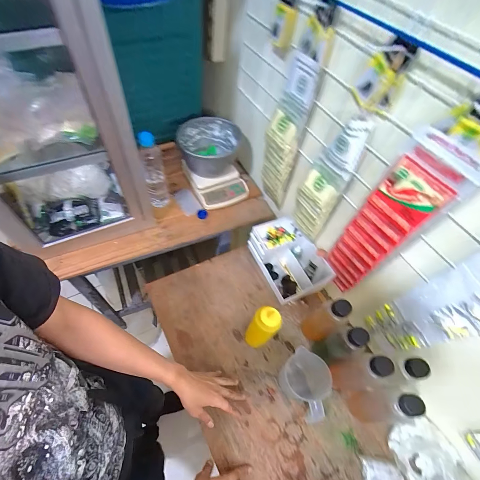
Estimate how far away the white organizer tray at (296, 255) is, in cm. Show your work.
Endpoints: (267, 221), (310, 294)
True size ≈ 25.5 cm
Size in the image = sqrt((310 - 267)^2 + (294 - 221)^2) = 85 px
Focal length ≈ 260 px
Depth = focal length * true size / size in the image = 260 * 25.5 / 85 = 78.0 cm
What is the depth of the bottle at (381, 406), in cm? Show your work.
Endpoints: (348, 407), (426, 407)
True size ≈ 16.7 cm
Size in the image = 426 - 348 = 78 px
Depth = focal length * true size / size in the image = 260 * 16.7 / 78 = 55.7 cm
